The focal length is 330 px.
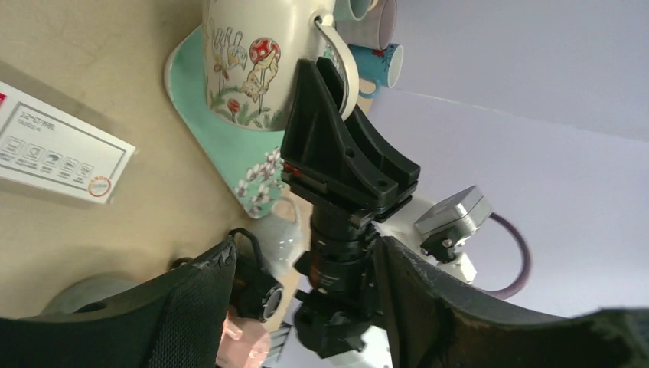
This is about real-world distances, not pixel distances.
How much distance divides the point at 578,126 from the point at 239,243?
0.829 m

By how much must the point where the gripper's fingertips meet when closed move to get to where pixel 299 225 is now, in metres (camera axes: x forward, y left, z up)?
(0.400, 0.042, -0.039)

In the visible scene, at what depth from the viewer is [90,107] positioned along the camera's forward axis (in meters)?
0.269

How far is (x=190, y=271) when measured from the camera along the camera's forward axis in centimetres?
10.2

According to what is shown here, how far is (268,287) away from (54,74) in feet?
1.056

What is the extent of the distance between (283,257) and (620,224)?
742 mm

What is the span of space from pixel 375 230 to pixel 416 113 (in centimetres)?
71.8

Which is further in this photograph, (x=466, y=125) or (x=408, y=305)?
(x=466, y=125)

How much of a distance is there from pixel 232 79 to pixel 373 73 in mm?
435

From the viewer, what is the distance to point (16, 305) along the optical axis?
26.7 centimetres

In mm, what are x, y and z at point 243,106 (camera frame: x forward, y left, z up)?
(262, 68, 64)

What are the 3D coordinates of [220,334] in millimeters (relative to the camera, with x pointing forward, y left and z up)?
(119, 40, -54)

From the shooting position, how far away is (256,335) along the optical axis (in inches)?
18.25

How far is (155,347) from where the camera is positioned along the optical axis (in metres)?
0.075

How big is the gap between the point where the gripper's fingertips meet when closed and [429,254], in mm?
114

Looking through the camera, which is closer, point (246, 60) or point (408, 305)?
point (408, 305)

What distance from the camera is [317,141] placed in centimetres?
26.1

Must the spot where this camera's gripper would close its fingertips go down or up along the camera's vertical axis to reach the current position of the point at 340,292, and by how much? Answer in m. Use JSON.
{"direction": "down", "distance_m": 0.074}

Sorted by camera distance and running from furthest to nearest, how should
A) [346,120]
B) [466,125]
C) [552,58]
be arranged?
[466,125] > [552,58] > [346,120]

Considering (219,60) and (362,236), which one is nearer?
(219,60)

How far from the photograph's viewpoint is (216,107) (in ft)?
0.892

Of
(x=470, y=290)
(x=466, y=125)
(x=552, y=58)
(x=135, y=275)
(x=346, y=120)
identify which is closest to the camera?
(x=470, y=290)

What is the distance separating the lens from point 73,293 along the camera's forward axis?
298 millimetres

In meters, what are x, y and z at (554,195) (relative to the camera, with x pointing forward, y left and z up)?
(0.770, -0.532, -0.019)

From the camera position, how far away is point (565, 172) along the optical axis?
777 mm

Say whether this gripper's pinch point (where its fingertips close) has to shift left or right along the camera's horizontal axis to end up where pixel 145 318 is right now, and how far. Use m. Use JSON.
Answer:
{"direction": "left", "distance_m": 0.033}

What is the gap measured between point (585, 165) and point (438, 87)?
15.52 inches
